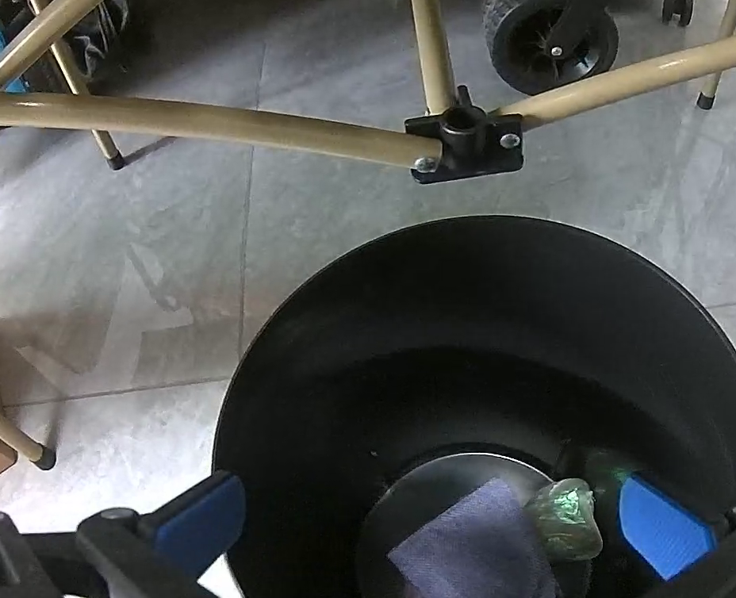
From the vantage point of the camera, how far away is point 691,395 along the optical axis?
243mm

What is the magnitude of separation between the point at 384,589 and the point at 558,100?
0.367 metres

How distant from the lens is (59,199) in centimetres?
74.7

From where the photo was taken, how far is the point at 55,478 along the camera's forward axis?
20.38 inches

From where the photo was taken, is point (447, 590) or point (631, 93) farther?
point (447, 590)

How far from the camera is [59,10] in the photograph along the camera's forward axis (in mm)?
181

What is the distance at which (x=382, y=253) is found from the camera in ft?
0.884

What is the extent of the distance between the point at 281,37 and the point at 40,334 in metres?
0.587

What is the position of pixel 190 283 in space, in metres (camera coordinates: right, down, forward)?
(-0.194, -0.018, 0.629)

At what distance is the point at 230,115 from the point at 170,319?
424 millimetres

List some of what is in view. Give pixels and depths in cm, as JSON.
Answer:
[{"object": "crumpled green wrapper", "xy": [567, 516], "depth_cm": 38.7}, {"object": "dark blue cloth", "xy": [478, 568], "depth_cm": 37.0}, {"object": "round black trash bin", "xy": [494, 310], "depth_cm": 30.7}, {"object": "wheeled cart", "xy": [550, 24], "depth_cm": 66.5}]

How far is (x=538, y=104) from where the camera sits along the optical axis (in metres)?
0.240

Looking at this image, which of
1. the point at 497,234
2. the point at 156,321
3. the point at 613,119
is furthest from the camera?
the point at 613,119

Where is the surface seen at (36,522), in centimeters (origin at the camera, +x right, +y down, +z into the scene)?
(-33.5, 21.3, 49.2)

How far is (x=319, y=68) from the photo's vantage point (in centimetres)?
82.9

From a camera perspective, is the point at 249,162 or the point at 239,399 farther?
the point at 249,162

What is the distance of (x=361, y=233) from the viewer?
25.07 inches

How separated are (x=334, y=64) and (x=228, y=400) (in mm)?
715
